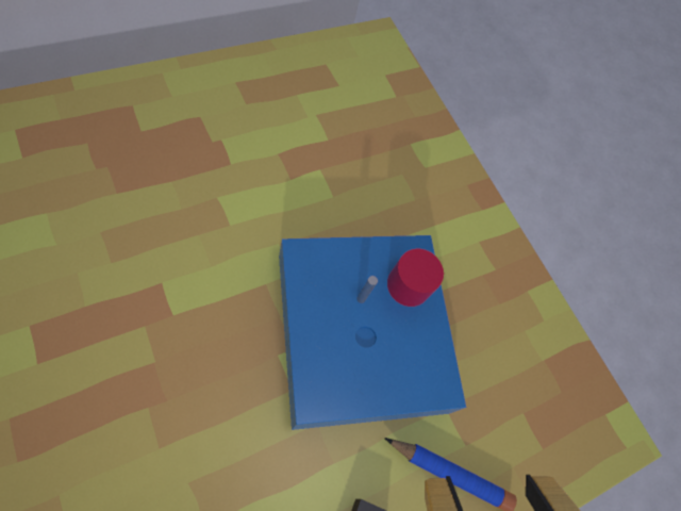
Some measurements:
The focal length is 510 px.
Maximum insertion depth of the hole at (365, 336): 0.004 m
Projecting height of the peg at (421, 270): 0.040 m
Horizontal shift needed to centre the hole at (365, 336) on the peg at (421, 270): 0.072 m
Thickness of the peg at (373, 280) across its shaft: 0.009 m
